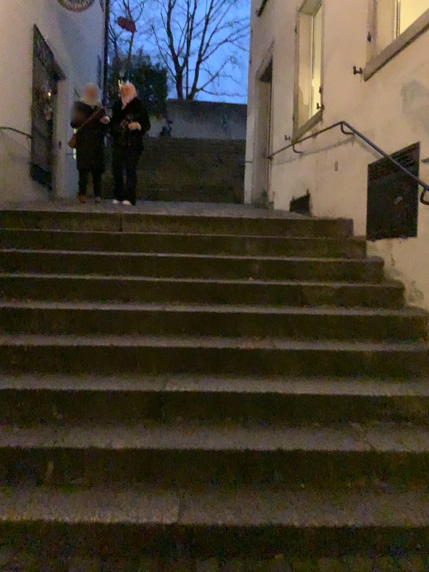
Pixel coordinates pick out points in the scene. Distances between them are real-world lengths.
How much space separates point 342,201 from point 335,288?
1.29 meters

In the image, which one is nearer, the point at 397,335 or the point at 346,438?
the point at 346,438

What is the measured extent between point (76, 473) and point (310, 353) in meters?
1.43

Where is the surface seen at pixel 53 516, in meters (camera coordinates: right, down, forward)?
(-0.62, 0.91, 1.85)

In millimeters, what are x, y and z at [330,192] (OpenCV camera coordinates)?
(1151, -861, 4691)

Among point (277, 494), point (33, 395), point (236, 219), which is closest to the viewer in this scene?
point (277, 494)

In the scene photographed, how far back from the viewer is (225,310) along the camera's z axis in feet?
10.3

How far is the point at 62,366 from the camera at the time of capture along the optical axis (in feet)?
8.73

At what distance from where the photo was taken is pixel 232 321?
3.07m

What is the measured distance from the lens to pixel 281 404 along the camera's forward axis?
246 centimetres

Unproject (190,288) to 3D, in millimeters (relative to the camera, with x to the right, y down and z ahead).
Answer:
(-166, 60, 3348)

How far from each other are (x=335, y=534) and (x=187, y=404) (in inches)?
36.2

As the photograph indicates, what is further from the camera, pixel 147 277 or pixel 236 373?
pixel 147 277

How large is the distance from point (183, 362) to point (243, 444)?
691mm

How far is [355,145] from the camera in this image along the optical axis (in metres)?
4.12

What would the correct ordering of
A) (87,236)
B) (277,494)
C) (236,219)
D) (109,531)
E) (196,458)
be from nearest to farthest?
(109,531) → (277,494) → (196,458) → (87,236) → (236,219)

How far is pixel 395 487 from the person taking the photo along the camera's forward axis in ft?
6.79

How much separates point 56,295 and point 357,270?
2210 mm

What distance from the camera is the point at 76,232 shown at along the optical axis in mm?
3947

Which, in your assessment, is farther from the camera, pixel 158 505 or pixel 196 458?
pixel 196 458

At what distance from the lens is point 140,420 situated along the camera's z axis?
2324mm

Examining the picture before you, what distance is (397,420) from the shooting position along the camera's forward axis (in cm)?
238

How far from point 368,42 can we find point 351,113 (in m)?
0.59
